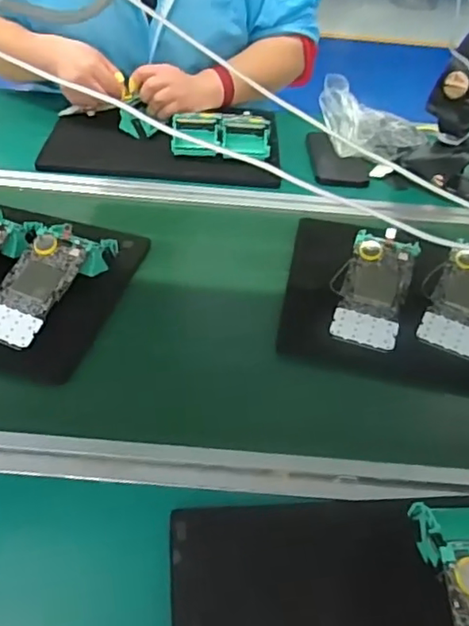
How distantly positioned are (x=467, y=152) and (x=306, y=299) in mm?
383

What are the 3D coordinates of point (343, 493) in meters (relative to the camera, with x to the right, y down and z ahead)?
(0.088, 0.146, 0.469)

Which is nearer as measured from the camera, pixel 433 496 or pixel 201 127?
pixel 433 496

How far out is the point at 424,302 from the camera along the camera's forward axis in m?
0.646

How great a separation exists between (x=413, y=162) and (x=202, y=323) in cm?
47.2

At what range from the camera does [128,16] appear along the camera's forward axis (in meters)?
0.972

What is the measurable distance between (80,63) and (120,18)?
132mm

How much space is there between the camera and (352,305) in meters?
0.630

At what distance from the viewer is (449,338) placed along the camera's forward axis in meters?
0.623

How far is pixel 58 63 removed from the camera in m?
0.922

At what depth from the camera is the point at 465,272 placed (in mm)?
665

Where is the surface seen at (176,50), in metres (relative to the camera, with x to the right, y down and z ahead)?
(-0.096, -0.431, 0.991)

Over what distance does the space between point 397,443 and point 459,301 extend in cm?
17.4

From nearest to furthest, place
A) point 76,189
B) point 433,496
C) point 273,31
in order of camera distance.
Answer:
point 433,496
point 76,189
point 273,31

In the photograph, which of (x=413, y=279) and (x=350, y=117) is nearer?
(x=413, y=279)

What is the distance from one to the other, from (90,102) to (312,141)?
36.5cm

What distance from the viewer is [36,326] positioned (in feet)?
1.901

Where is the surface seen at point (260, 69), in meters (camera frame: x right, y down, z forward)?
(0.046, -0.436, 1.084)

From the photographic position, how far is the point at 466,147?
0.856m

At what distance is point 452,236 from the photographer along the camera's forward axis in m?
0.715

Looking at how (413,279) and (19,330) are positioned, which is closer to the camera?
(19,330)

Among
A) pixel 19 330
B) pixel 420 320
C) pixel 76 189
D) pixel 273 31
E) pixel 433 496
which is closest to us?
pixel 433 496

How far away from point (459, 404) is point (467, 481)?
0.135 meters
